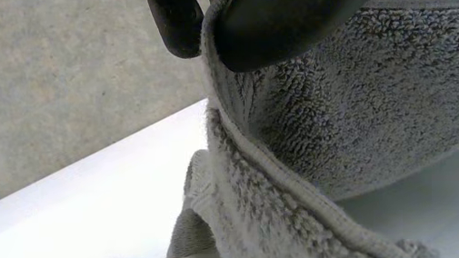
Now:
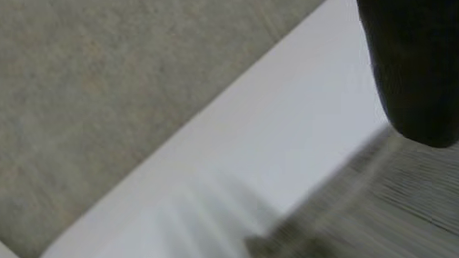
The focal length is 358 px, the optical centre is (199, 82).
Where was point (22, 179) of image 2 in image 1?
out of view
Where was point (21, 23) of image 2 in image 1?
out of view
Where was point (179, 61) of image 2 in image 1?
[120, 90]
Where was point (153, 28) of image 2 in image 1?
[106, 58]
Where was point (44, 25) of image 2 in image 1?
[12, 31]
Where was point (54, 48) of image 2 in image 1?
[15, 52]
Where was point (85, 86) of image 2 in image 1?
[33, 91]
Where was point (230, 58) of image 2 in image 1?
[164, 99]
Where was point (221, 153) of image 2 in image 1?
[127, 177]
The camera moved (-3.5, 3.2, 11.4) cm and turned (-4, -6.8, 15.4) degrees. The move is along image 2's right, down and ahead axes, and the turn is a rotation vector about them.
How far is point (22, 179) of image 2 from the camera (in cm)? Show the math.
Same point in image 1: out of view, so can't triangulate
Depth ~ 54.6 cm
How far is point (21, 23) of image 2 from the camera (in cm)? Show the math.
Same point in image 1: out of view, so can't triangulate
Depth ~ 52.7 cm
